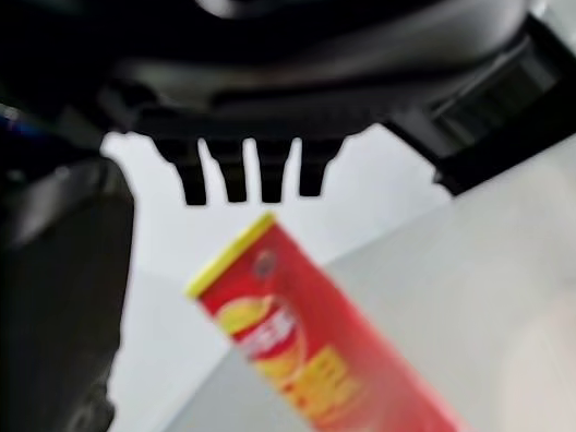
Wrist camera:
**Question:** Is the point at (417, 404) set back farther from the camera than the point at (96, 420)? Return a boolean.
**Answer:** True

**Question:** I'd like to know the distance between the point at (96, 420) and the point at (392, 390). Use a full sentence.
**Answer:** The segment joining the point at (96, 420) and the point at (392, 390) has a length of 4.8 inches.

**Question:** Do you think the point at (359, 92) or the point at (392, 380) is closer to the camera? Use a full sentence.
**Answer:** Between the point at (359, 92) and the point at (392, 380), the one more in the foreground is the point at (359, 92).

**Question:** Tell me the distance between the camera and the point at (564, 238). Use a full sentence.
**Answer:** The estimated depth of the point at (564, 238) from the camera is 11.6 inches.

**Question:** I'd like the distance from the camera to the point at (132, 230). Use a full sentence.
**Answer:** The photo places the point at (132, 230) at a depth of 2.8 inches.

